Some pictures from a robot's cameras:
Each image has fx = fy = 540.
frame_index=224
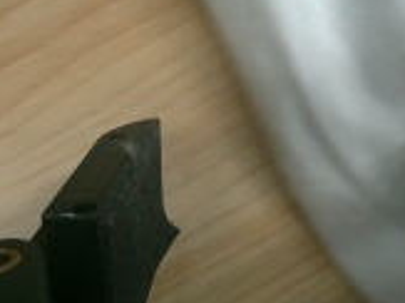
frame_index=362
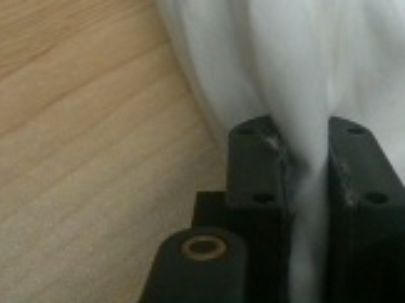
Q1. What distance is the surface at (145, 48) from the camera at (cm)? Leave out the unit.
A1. 13.4

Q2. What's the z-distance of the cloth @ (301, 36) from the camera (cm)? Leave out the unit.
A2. 11.0

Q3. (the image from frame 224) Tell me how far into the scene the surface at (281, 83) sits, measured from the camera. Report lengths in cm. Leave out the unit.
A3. 11.8

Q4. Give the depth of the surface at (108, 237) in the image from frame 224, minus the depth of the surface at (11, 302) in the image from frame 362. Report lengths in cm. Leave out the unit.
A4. -4.0

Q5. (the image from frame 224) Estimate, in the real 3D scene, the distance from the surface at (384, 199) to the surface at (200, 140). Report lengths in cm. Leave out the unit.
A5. 4.8

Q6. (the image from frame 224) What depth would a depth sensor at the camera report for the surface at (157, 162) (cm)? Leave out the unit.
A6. 10.3

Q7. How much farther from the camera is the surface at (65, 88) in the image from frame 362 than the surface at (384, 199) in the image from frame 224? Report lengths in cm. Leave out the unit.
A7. 2.9

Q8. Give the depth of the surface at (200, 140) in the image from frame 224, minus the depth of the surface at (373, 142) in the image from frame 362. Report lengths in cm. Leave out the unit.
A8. 3.9

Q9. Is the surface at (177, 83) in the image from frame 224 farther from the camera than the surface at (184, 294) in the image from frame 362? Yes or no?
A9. Yes

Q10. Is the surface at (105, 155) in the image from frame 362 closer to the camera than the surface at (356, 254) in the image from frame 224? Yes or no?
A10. No

